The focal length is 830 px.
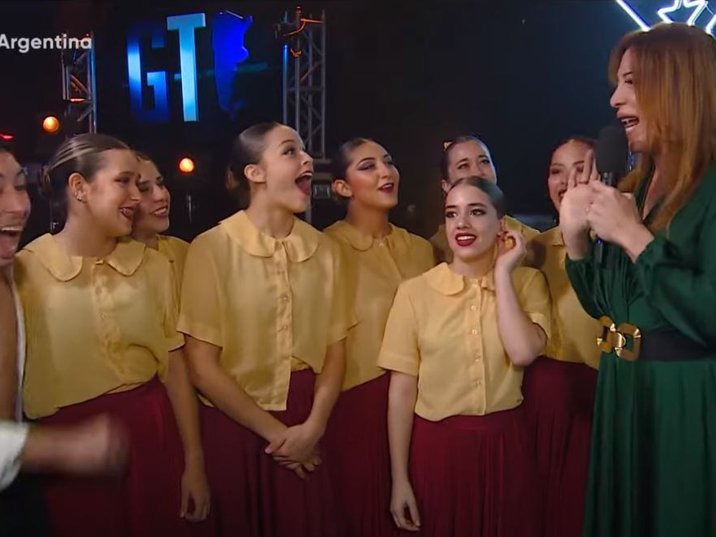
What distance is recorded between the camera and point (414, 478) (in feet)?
6.90

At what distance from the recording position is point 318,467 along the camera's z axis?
202 cm

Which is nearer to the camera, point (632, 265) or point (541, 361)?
point (632, 265)

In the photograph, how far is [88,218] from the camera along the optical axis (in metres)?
1.75

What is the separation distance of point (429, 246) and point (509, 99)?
1.45 ft

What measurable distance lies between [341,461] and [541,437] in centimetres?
53

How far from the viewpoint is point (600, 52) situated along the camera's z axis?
2.24 metres

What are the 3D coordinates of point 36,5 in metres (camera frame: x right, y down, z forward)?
(-0.72, -0.59, 1.83)

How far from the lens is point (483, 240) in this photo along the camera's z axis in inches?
81.7

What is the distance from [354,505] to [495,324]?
1.89 feet

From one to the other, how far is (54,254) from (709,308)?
4.43 feet

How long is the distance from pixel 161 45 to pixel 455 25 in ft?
2.47

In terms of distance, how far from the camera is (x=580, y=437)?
219cm

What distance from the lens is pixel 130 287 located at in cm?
180

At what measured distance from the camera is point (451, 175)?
2097 mm

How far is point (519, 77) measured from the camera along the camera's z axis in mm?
2166

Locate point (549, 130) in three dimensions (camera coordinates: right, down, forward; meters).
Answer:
(0.50, -0.37, 2.20)

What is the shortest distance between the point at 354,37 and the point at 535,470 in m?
1.19

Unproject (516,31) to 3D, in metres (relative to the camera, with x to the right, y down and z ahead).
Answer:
(0.41, -0.62, 2.18)
